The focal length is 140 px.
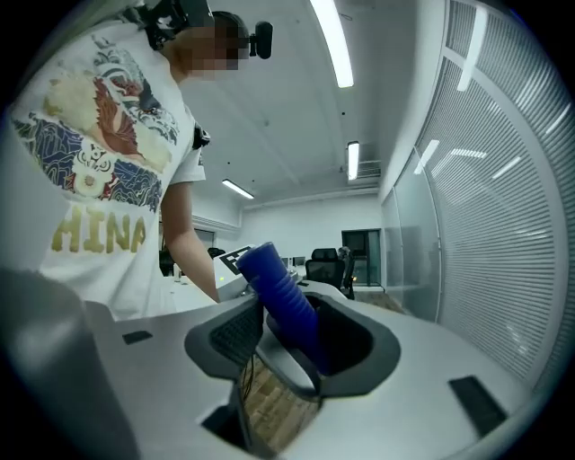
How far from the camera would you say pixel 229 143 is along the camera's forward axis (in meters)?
2.77

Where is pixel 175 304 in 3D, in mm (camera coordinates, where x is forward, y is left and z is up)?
(630, 707, -466)

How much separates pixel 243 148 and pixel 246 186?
1741 mm

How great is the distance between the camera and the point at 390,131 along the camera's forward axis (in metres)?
1.84

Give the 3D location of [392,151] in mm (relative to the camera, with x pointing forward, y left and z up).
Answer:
(2032, -1986, 1507)

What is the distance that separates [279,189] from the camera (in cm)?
484.5

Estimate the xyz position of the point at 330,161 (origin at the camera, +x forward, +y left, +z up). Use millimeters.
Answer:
(3458, -1135, 1896)

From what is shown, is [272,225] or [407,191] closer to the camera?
[407,191]

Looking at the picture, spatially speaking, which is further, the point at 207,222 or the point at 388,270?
the point at 207,222

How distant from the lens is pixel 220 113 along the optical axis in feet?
6.57

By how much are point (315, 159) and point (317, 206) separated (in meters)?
1.55

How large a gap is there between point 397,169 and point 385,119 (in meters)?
1.03

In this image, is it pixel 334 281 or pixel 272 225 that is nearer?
pixel 334 281

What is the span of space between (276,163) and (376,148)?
8.934ft

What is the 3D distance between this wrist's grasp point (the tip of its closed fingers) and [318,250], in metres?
1.84

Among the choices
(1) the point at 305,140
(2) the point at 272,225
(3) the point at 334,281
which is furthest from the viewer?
(2) the point at 272,225

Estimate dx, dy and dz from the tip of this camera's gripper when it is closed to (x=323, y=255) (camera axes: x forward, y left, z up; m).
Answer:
(1.722, -0.486, -0.314)

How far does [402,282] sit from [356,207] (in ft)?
8.54

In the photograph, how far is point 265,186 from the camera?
15.259ft

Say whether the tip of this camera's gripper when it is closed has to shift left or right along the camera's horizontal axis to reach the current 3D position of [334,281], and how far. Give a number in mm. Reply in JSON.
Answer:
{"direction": "right", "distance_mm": 589}

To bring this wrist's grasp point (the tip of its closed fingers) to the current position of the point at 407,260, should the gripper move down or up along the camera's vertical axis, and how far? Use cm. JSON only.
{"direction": "down", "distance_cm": 49.8}

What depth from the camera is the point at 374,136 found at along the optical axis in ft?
8.17

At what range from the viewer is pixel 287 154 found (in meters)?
3.28

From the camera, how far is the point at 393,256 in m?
2.71

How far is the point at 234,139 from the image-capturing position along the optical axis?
268.0cm

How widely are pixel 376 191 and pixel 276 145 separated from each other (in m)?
3.16

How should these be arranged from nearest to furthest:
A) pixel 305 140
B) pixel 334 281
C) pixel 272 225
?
pixel 334 281 → pixel 305 140 → pixel 272 225
